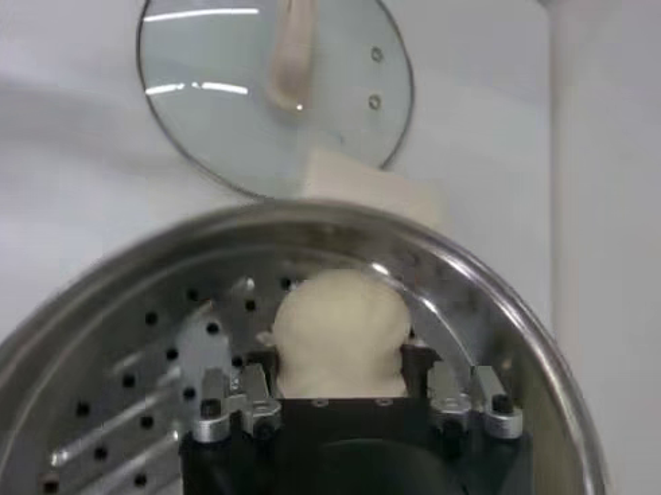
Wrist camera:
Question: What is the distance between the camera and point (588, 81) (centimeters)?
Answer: 49.6

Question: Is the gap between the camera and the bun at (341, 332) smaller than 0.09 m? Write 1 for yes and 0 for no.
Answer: 0

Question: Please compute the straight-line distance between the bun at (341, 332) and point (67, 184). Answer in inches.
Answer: 10.5

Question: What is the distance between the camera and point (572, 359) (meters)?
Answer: 0.441

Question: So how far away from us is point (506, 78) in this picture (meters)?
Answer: 0.480

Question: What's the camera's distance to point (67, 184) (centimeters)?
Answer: 35.0

